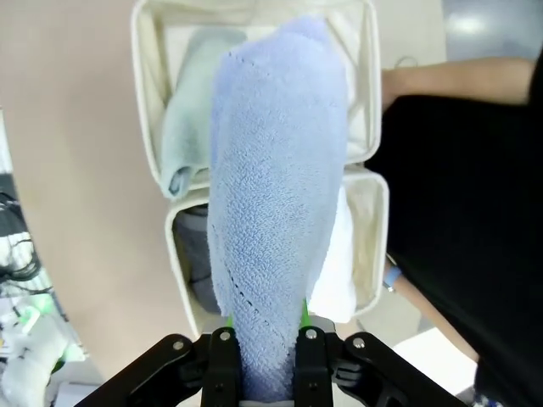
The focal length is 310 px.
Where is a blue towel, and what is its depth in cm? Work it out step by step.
Pixel: (280, 110)
Edge pixels: (209, 207), (335, 211)
Size in the image = sqrt((335 - 209)^2 + (211 - 207)^2) = 126 px
Actual size ≈ 5.7 cm
Distance = focal length * actual size / size in the image = 310 * 5.7 / 126 = 14.0 cm
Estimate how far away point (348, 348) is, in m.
0.096
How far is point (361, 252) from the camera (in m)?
0.476
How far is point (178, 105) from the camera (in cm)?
29.2
